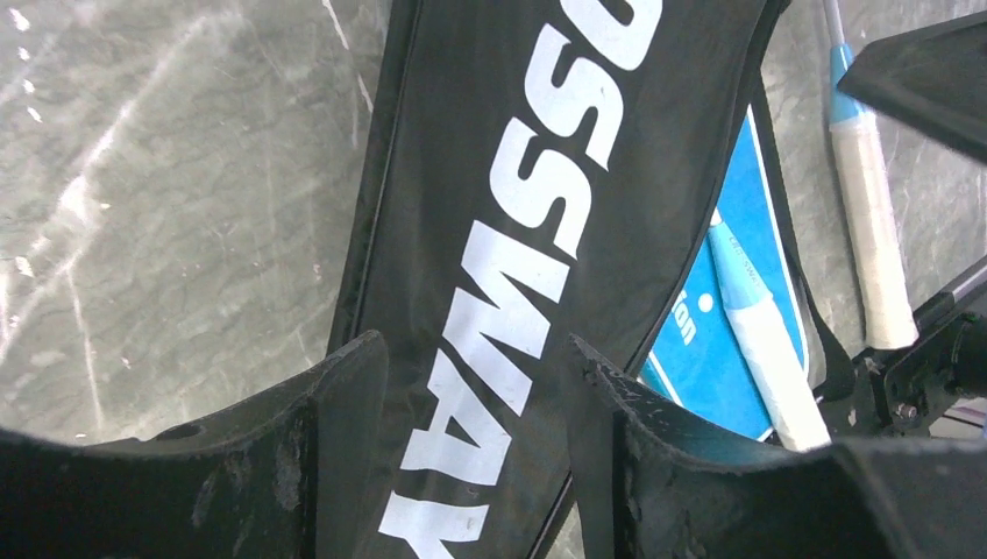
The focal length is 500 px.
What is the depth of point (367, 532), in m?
0.197
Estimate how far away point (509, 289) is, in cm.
21.7
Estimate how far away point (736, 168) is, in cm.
27.8
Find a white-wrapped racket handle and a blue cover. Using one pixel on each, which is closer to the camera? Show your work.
White-wrapped racket handle: pixel (889, 323), depth ~ 34.0 cm
Blue cover: pixel (697, 372), depth ~ 27.7 cm
Compare the depths: 27.7 < 34.0
Closer to the camera: blue cover
